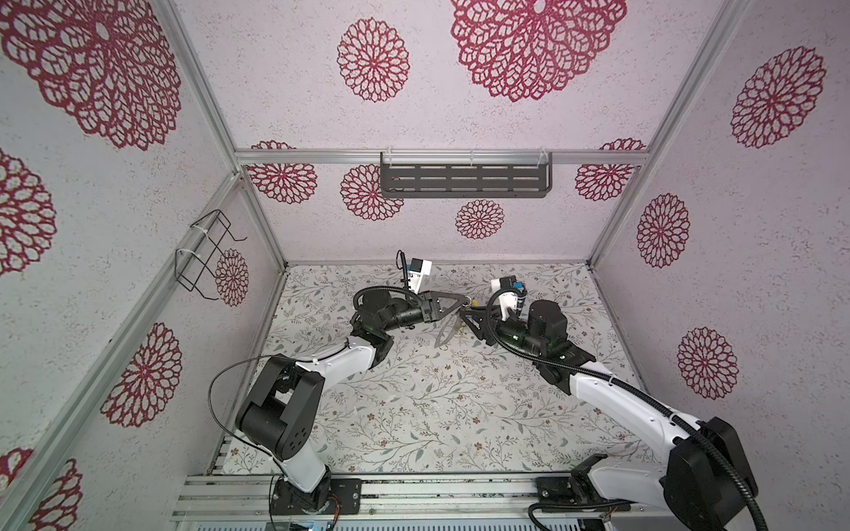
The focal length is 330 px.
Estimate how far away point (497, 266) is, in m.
1.238
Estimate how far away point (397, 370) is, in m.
0.964
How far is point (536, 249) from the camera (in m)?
1.262
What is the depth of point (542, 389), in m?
0.927
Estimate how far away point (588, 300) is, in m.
1.131
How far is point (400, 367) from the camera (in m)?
0.972
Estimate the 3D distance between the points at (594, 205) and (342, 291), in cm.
90.9
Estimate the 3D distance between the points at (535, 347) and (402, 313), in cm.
28.2
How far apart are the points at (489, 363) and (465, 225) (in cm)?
49.1
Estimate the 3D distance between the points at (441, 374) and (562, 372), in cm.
42.4
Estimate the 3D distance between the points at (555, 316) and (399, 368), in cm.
51.1
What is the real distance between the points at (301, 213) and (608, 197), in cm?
102.4
